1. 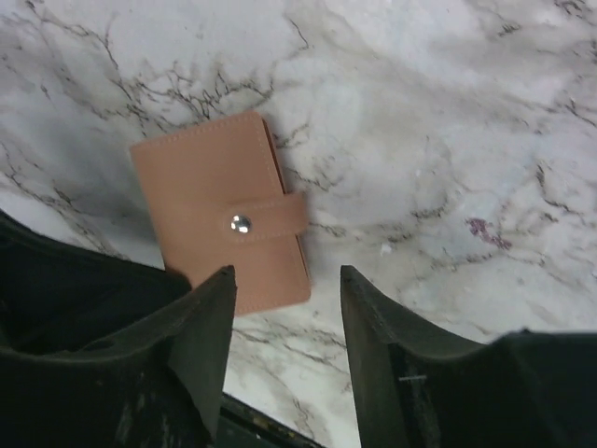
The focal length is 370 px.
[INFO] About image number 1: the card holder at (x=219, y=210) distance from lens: 19 centimetres
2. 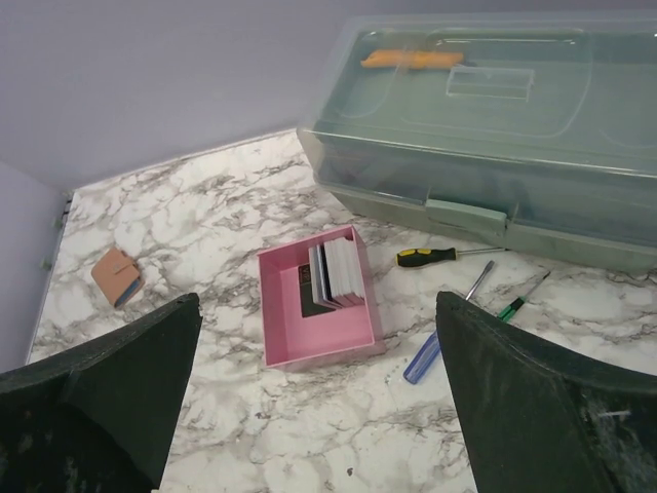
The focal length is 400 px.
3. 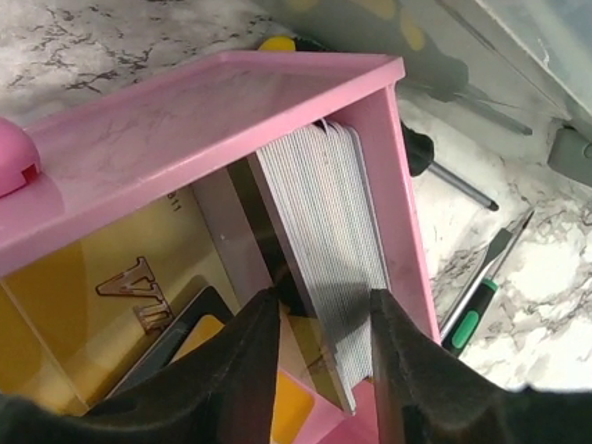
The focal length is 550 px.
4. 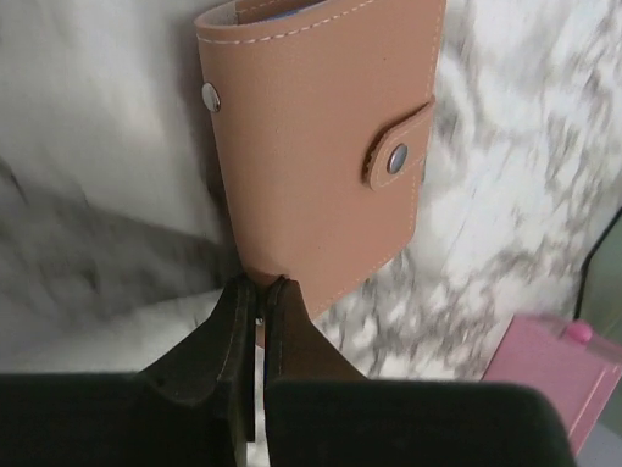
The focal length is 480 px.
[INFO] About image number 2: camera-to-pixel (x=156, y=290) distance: 73 centimetres
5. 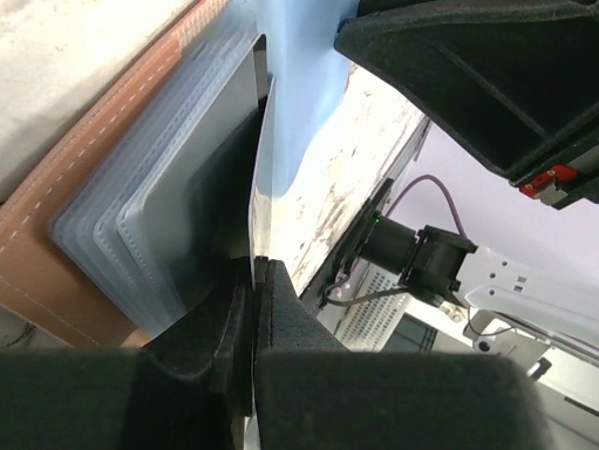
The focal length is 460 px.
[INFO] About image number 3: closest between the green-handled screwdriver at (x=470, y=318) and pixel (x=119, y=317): pixel (x=119, y=317)
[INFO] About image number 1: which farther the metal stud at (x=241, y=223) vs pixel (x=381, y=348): the metal stud at (x=241, y=223)
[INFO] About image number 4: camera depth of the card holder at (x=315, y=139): 12 centimetres
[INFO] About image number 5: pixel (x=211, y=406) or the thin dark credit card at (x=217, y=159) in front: pixel (x=211, y=406)
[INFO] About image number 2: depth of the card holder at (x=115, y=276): 75 centimetres
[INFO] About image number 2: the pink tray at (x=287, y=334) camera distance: 60 centimetres
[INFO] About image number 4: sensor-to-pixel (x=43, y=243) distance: 11 centimetres
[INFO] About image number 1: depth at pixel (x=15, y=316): 16 centimetres
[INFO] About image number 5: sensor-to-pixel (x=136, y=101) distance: 9 centimetres
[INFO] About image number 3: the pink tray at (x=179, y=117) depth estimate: 12 centimetres
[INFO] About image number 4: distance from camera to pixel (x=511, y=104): 24 centimetres
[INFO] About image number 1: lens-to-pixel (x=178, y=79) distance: 19 centimetres
